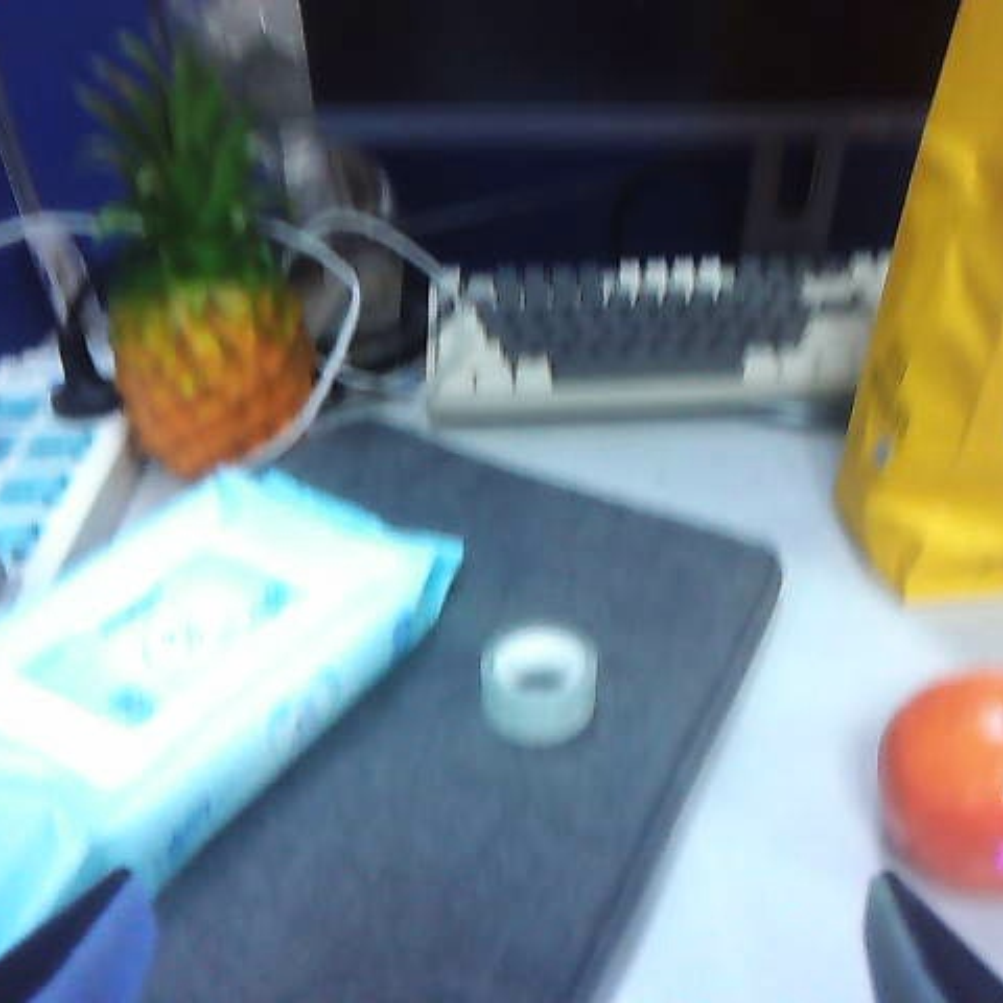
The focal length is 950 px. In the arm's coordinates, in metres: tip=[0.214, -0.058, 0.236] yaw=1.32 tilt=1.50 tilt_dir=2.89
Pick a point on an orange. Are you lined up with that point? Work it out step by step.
Orange: at (997, 772)
Going straight down, the gripper lands: below the image
Gap right in the image ≈ 0.134 m
Gap up in the image ≈ 0.151 m
Image right, in the arm's axes = (cos(yaw), sin(yaw)) = (cos(1.32), sin(1.32)) = (0.248, 0.969)
Image up, in the arm's axes = (-sin(yaw), cos(yaw)) = (-0.969, 0.248)
Move = gap right · image right + gap up · image up = 0.134 · (0.248, 0.969) + 0.151 · (-0.969, 0.248) = (-0.113, 0.167) m
Target = tip + move = (0.214, -0.058) + (-0.113, 0.167) = (0.101, 0.109) m
Length of the move = √((-0.113)² + 0.167²) = 0.202 m
Lined up (within 0.02 m)? 0.202 ≥ 0.02, so no
